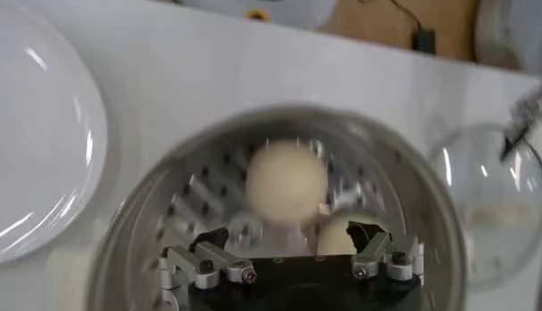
Operator: What's the camera depth reading for the surface at 279,152, in millimeters? A rough figure will do.
Robot: Depth: 258 mm.
Operator: Compute the depth of the surface at 442,210 in camera coordinates. In millimeters, please. A rough figure will do.
Robot: Roughly 247 mm.
Operator: Report the depth value at the surface at 51,159. In millimeters, please. A rough figure will do.
Robot: Depth: 364 mm.
Operator: I want to know how far the surface at 66,223 is from the camera. In millimeters, please. A rough figure will do.
Robot: Around 363 mm.
Operator: What depth would a depth sensor at the camera report for the surface at 517,125, in millimeters? A rough figure will do.
Robot: Roughly 361 mm.
Operator: is the surface at 466,115 closer than 1000 mm to the camera
Robot: yes
Operator: Depth of the surface at 482,106 from the viewer, in millimeters? A rough figure will do.
Robot: 499 mm or so.
